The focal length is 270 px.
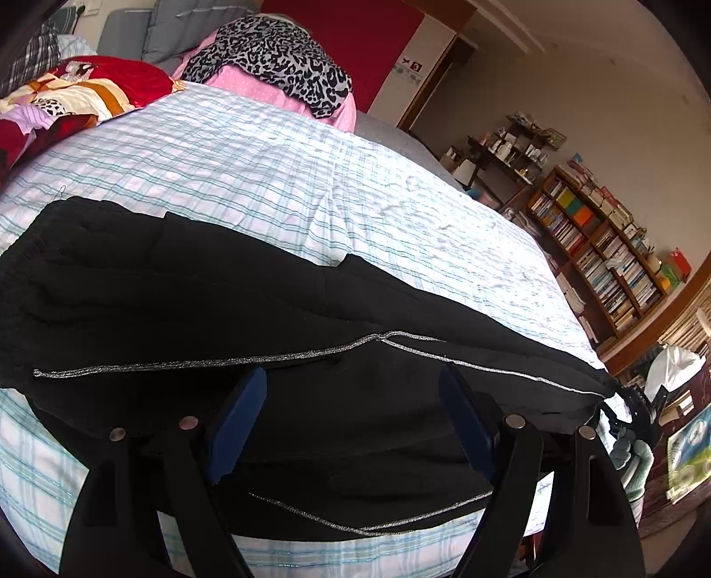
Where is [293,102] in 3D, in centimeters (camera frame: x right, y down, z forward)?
(-20.4, -66.7, 77.0)

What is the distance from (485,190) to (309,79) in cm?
289.1

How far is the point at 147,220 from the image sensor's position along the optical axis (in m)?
0.160

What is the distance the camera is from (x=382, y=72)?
2475 millimetres

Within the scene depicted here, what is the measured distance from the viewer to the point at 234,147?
368mm

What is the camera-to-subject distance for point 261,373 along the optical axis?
110 mm

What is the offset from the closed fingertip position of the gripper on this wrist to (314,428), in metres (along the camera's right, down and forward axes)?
(-0.021, 0.044, 0.013)

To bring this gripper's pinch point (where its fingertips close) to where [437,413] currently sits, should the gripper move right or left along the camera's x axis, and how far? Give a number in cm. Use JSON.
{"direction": "right", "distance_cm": 6.6}

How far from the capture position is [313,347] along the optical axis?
0.169 metres

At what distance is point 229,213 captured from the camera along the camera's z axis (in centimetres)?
26.2

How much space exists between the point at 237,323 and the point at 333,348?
6.4cm

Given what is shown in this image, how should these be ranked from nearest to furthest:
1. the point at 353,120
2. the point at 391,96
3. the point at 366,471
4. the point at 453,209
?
1. the point at 366,471
2. the point at 453,209
3. the point at 353,120
4. the point at 391,96

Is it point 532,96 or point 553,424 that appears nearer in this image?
point 553,424

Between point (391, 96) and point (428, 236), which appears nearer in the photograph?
point (428, 236)

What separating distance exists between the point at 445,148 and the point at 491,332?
4356mm

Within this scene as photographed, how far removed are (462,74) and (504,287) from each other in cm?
537.6

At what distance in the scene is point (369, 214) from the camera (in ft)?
1.364

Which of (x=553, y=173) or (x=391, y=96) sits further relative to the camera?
(x=391, y=96)

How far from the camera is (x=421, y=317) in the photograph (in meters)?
0.265

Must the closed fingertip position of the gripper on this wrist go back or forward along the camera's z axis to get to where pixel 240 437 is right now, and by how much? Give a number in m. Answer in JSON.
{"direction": "back", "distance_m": 0.053}

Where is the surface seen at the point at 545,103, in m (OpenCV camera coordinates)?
(2.390, -2.333, 2.085)

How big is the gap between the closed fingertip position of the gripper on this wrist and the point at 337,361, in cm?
4.9

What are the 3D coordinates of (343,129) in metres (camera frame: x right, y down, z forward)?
(-0.032, -0.621, 0.903)

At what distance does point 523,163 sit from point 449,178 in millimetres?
1513

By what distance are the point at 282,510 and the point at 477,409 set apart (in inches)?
4.35

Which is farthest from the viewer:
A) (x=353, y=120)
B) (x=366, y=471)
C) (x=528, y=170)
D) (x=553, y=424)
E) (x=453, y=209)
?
(x=528, y=170)

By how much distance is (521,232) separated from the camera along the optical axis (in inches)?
32.71
